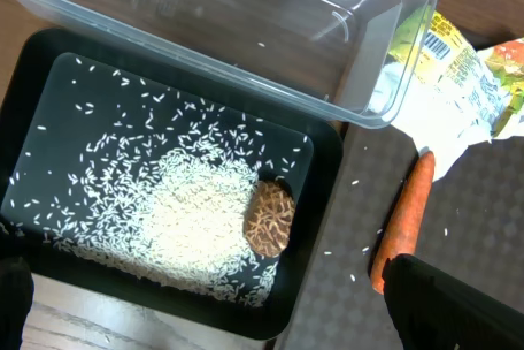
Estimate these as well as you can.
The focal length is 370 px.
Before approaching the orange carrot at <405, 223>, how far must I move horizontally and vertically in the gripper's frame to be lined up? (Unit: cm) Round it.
right by 17 cm, down by 14 cm
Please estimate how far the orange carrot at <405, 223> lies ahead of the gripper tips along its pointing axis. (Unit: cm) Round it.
20 cm
